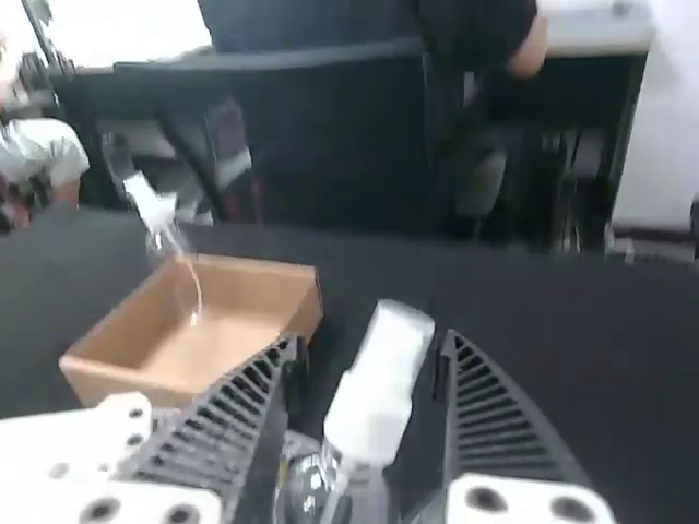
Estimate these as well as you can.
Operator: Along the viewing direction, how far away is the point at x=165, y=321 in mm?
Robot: Looks like 458 mm.
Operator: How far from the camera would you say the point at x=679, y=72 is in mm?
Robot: Looks like 1321 mm.
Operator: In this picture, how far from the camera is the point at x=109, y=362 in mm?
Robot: I'd say 404 mm.
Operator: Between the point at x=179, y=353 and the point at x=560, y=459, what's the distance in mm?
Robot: Somewhere around 401 mm.
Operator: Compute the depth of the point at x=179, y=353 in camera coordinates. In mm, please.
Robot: About 433 mm.
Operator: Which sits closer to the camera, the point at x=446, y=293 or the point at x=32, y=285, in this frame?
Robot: The point at x=446, y=293.
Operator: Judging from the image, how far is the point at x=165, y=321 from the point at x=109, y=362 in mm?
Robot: Around 65 mm, point to point.
